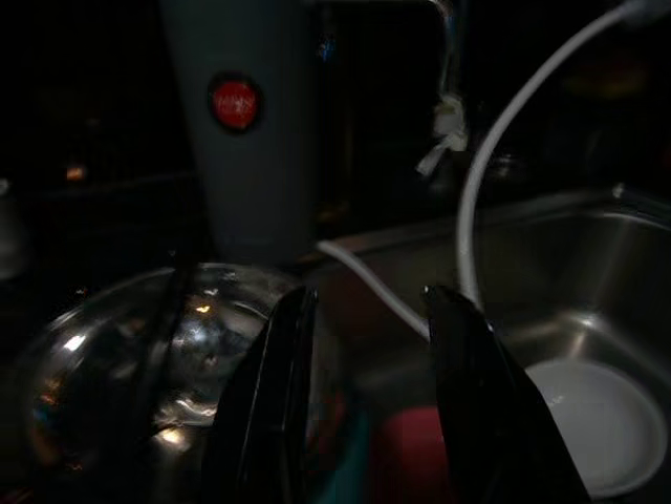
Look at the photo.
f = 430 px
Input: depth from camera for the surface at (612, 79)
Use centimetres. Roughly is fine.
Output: about 52 centimetres
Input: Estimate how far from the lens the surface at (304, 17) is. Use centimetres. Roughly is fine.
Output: about 32 centimetres
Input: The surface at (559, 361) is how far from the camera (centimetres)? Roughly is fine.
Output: about 50 centimetres
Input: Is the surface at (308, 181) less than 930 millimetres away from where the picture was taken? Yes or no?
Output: yes
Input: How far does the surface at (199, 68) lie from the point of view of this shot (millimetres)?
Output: about 313 millimetres
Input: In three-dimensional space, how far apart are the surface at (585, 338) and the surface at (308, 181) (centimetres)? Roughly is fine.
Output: about 45 centimetres
